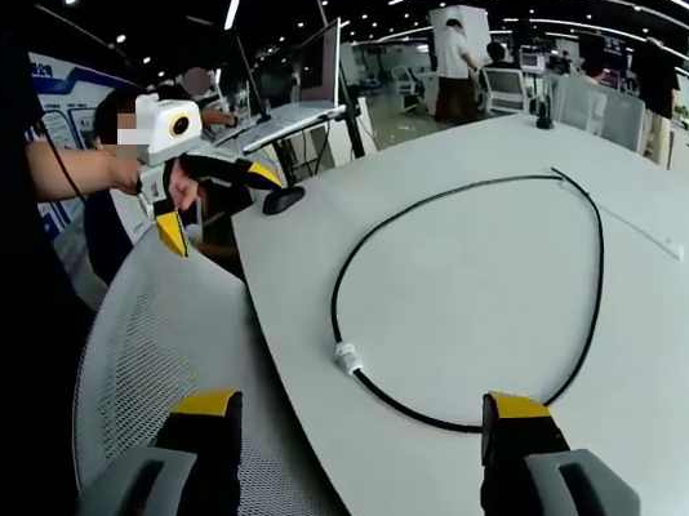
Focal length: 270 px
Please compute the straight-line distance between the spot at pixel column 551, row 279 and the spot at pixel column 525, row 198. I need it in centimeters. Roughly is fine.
It's about 20 cm.
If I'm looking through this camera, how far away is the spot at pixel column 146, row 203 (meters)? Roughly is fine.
The spot at pixel column 146, row 203 sits about 0.22 m away.
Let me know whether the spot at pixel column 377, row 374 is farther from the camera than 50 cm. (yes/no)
no
